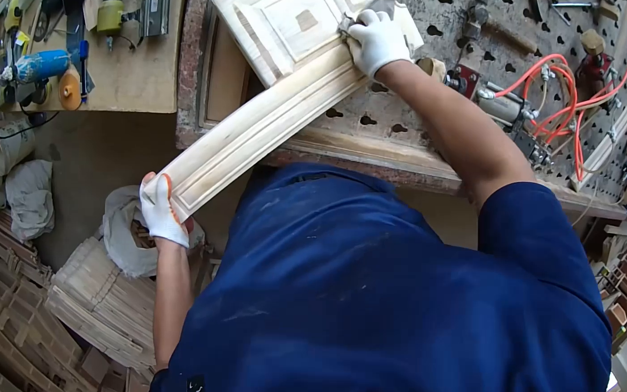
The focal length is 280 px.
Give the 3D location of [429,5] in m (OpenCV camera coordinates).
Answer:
(0.260, -0.423, 0.471)

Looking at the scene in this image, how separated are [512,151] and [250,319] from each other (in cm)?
32.2

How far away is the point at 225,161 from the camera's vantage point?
452 millimetres

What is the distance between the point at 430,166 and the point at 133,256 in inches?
54.84

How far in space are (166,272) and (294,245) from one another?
0.258 metres

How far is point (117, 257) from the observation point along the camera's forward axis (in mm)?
1149

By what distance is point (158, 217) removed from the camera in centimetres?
40.5

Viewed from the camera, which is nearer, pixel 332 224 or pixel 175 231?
pixel 332 224

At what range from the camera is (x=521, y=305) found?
0.138 m

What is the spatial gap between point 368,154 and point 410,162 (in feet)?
0.370

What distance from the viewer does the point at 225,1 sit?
35.0 cm

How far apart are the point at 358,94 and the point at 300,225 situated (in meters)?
0.423

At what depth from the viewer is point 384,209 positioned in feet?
1.163

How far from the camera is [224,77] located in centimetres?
51.0

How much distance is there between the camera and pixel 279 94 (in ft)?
1.456

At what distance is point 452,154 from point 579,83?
792 millimetres

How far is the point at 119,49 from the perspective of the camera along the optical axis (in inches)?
16.14

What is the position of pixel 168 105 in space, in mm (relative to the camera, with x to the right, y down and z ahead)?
(-295, -173, 482)

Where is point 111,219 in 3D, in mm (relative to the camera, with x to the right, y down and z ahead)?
(-1087, 161, 1196)

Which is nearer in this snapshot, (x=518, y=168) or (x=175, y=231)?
(x=518, y=168)
